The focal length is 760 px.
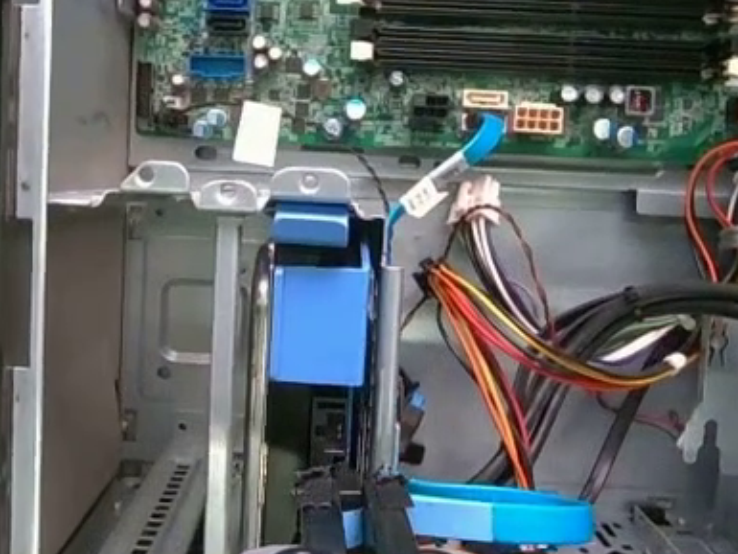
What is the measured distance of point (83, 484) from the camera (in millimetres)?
263

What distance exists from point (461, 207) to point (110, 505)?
17.9cm

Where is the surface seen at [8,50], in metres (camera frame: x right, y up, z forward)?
(-0.075, 0.047, 0.148)

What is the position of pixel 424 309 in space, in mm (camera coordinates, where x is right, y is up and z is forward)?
(23, -14, 333)

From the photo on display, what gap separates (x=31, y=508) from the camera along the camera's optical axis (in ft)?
0.539

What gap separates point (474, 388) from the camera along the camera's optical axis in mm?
338

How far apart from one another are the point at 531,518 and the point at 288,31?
0.209 metres

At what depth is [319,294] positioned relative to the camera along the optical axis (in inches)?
6.75

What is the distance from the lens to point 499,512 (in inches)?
6.91

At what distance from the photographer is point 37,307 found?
0.158m

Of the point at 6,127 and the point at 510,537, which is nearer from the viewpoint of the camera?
the point at 6,127

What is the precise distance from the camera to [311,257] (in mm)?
172

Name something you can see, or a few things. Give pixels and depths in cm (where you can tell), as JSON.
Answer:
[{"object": "flat blue cable", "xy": [497, 512]}, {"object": "disk", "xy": [317, 315], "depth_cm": 17.2}]

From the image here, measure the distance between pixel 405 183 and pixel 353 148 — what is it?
0.027m

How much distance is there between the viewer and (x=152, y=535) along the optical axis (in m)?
0.253

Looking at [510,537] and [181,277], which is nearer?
[510,537]

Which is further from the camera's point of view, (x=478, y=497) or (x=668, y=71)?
(x=668, y=71)

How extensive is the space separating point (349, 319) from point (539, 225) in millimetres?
174
